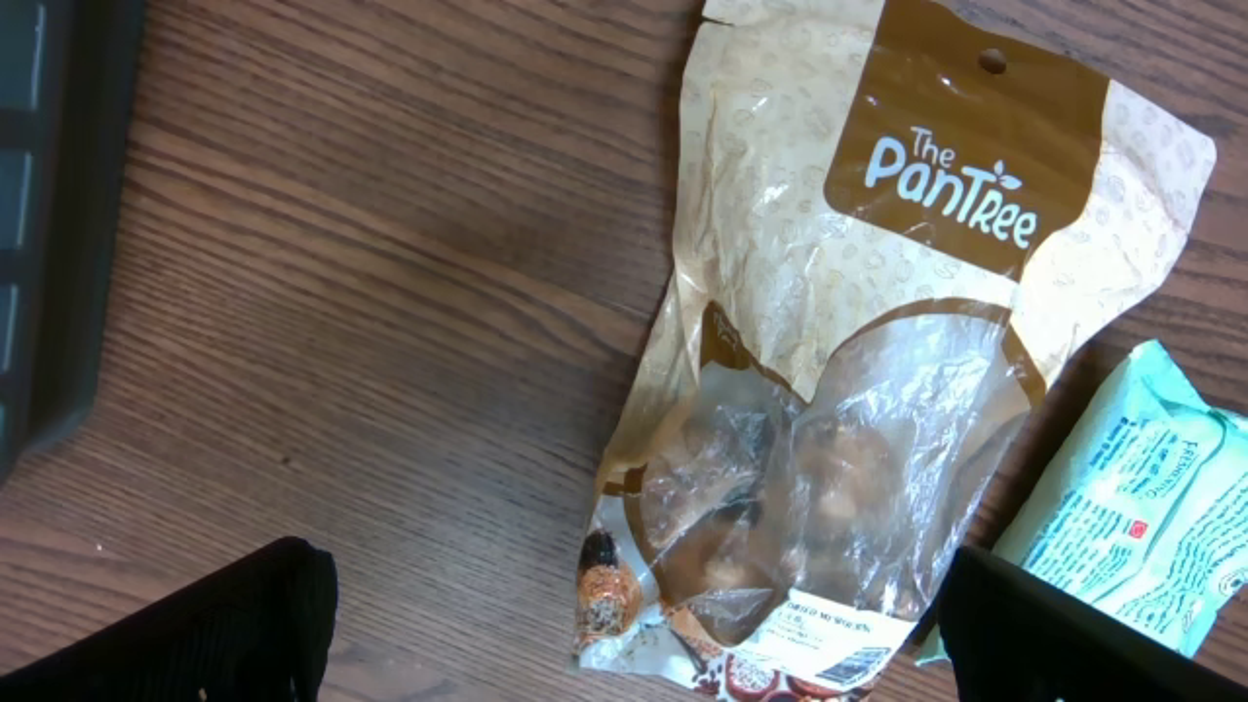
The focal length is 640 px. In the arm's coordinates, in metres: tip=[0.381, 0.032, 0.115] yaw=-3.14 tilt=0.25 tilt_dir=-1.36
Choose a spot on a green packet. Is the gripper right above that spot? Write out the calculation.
Green packet: pixel (1128, 529)
Where the gripper would land: (640, 384)
Error right in the image ≈ 0.148 m
Error up in the image ≈ -0.036 m
Image right, in the arm's axes = (cos(yaw), sin(yaw)) = (cos(-3.14), sin(-3.14)) = (-1.000, -0.002)
Image up, in the arm's axes = (-sin(yaw), cos(yaw)) = (0.002, -1.000)
Move = error right × image right + error up × image up = 0.148 × (-1.000, -0.002) + (-0.036) × (0.002, -1.000) = (-0.148, 0.036) m
Target = tip + move = (0.381, 0.032) + (-0.148, 0.036) = (0.233, 0.068) m
Distance to move = √((-0.148)² + 0.036²) = 0.152 m
Lined up (within 0.02 m)? 0.152 ≥ 0.02, so no
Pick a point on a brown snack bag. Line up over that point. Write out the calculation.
Brown snack bag: pixel (938, 197)
Where the gripper would land: (640, 384)
Error right in the image ≈ 0.075 m
Error up in the image ≈ 0.059 m
Image right, in the arm's axes = (cos(yaw), sin(yaw)) = (cos(-3.14), sin(-3.14)) = (-1.000, -0.002)
Image up, in the arm's axes = (-sin(yaw), cos(yaw)) = (0.002, -1.000)
Move = error right × image right + error up × image up = 0.075 × (-1.000, -0.002) + 0.059 × (0.002, -1.000) = (-0.075, -0.059) m
Target = tip + move = (0.381, 0.032) + (-0.075, -0.059) = (0.306, -0.027) m
Distance to move = √((-0.075)² + (-0.059)²) = 0.095 m
Lined up already (within 0.02 m)? 0.095 ≥ 0.02, so no
